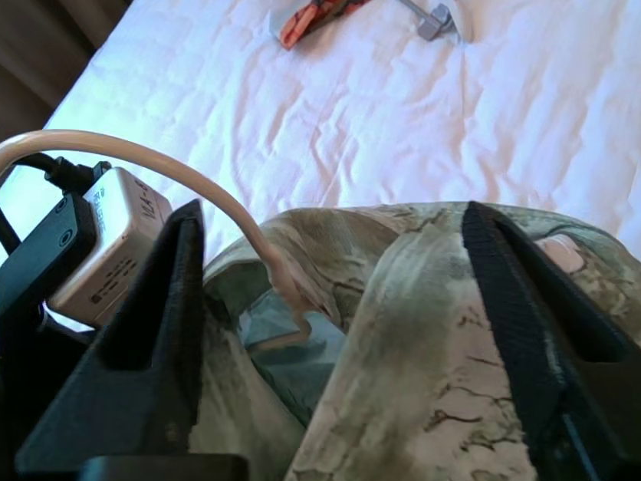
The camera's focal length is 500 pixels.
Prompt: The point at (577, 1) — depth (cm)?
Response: 66.4 centimeters

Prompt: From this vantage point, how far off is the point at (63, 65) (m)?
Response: 1.567 meters

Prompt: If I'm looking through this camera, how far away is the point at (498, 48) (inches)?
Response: 26.4 inches

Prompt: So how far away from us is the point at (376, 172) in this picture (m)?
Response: 0.654 meters

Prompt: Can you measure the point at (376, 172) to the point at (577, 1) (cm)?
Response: 35.7 centimeters

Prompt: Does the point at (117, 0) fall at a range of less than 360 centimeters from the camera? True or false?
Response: True

